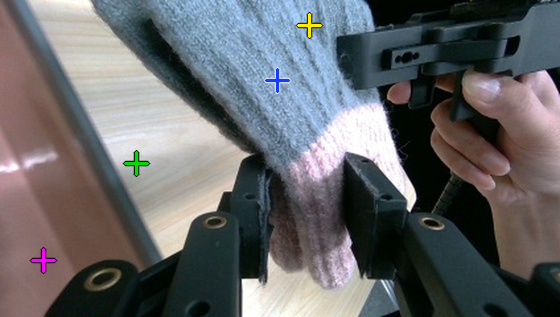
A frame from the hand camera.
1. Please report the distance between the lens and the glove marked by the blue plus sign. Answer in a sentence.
Measured from the camera, the glove marked by the blue plus sign is 0.088 m away.
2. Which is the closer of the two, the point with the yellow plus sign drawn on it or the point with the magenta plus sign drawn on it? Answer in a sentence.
For the point with the yellow plus sign drawn on it versus the point with the magenta plus sign drawn on it, closer to the camera is the point with the yellow plus sign drawn on it.
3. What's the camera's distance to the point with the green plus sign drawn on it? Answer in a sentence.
The distance between the camera and the point with the green plus sign drawn on it comes out to 0.216 m.
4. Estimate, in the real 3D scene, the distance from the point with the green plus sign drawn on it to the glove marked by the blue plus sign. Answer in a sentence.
From the point with the green plus sign drawn on it to the glove marked by the blue plus sign it is 0.170 m.
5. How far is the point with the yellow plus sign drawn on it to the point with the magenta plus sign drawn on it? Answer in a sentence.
Taking depth into account, the point with the yellow plus sign drawn on it and the point with the magenta plus sign drawn on it are 0.185 m apart.
